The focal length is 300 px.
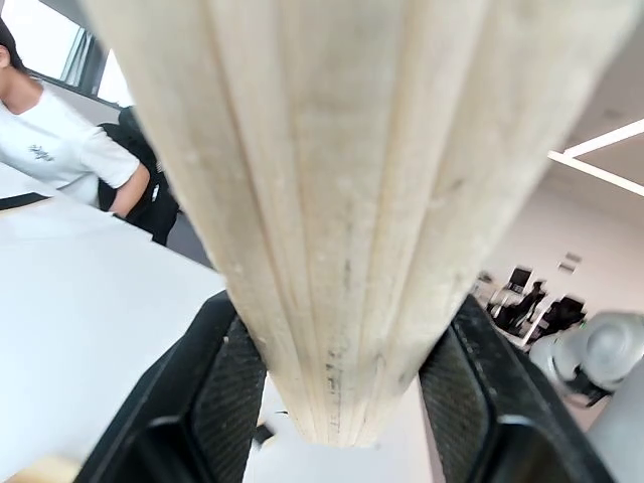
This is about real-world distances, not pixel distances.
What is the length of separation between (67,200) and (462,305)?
1.042 metres

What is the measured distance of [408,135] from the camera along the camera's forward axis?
37mm

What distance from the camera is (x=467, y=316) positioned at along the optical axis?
0.211ft

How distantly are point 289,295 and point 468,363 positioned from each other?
1.40 inches

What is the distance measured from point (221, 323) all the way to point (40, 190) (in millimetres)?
1051

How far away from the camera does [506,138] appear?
38mm

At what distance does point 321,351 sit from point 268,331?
12mm

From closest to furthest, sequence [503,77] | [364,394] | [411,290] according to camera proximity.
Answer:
1. [503,77]
2. [411,290]
3. [364,394]

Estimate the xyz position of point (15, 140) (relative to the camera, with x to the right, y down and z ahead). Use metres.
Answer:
(-0.930, -0.354, 0.882)

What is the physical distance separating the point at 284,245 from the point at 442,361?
4.3 cm

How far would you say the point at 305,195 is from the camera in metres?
0.043

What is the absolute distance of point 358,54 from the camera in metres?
0.032

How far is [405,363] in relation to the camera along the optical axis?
0.071 m

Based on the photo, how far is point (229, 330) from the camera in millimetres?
63

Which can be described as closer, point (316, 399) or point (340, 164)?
point (340, 164)

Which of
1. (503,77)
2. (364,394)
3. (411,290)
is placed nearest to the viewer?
(503,77)

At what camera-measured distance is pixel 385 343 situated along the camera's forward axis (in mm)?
64

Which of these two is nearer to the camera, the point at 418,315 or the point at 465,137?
the point at 465,137

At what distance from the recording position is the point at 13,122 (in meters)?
0.869

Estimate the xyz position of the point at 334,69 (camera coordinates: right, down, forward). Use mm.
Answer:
(0, -21, 33)

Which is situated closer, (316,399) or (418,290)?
(418,290)

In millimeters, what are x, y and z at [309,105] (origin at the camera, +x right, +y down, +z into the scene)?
(-3, -18, 35)

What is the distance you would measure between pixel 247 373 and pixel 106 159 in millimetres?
1212
